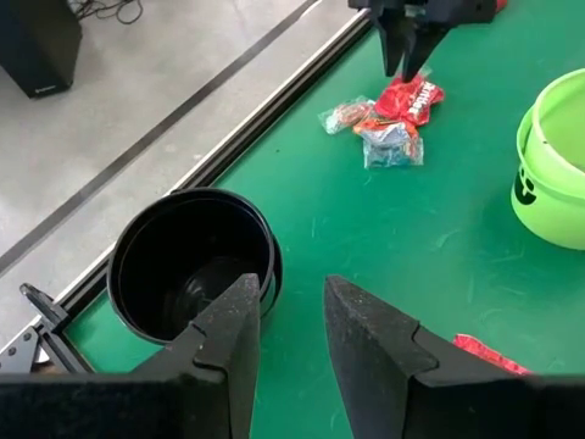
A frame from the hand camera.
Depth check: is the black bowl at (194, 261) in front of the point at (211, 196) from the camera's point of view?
No.
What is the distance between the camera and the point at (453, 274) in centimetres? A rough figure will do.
41 cm.
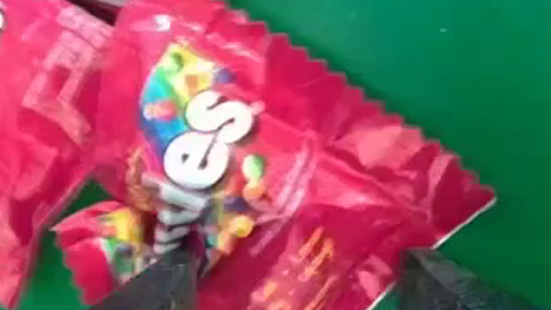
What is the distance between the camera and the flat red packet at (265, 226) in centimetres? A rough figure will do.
10 cm.
